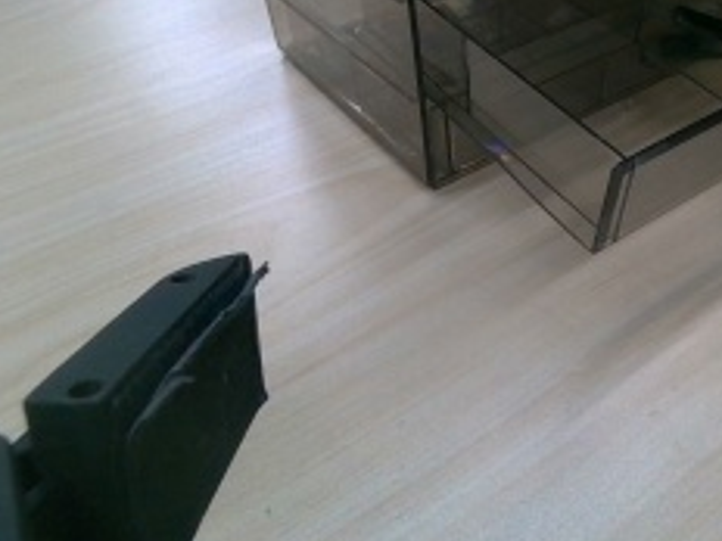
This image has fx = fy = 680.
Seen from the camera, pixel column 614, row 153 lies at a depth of 5.8 in.
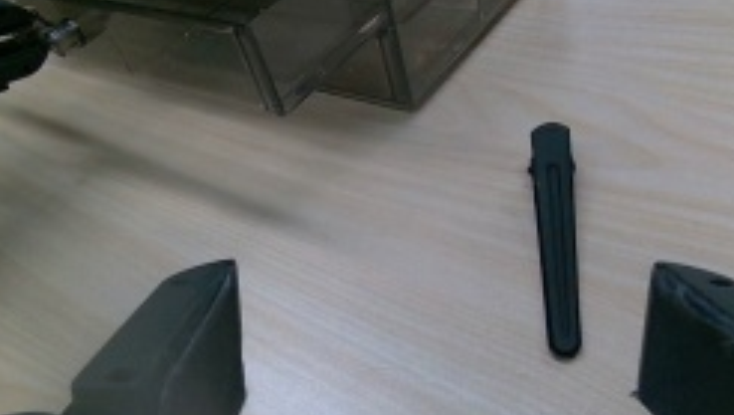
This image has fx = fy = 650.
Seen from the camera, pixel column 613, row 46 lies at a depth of 9.9 in.
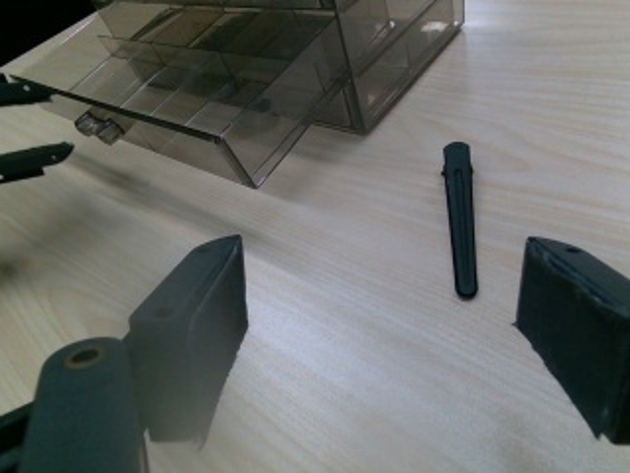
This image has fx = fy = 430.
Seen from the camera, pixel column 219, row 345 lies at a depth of 3.2 in.
